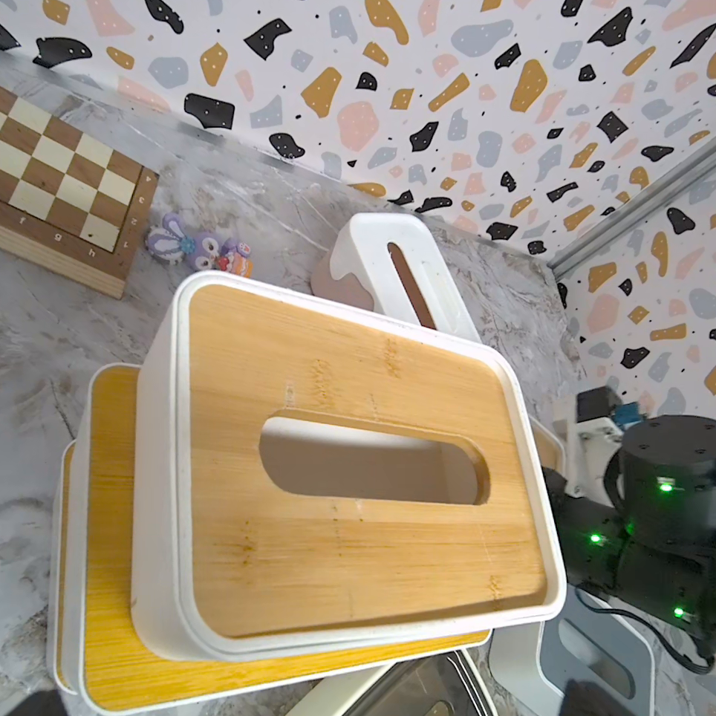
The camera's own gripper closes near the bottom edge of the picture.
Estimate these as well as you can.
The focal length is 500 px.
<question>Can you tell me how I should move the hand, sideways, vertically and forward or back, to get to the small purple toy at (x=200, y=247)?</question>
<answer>left: 0.108 meters / up: 0.020 meters / forward: 0.419 meters</answer>
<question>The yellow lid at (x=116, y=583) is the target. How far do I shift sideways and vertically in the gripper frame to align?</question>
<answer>left: 0.074 meters / down: 0.042 meters</answer>
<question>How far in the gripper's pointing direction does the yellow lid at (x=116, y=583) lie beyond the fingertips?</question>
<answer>0.078 meters</answer>
